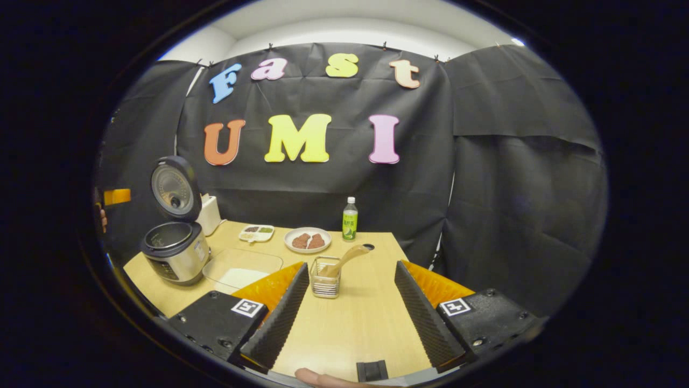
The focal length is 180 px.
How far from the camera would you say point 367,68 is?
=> 786 millimetres
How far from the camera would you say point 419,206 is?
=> 969 millimetres
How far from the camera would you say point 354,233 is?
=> 732 millimetres
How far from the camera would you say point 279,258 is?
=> 555 millimetres
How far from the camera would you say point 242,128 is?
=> 797 millimetres
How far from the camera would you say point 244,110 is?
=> 776 millimetres
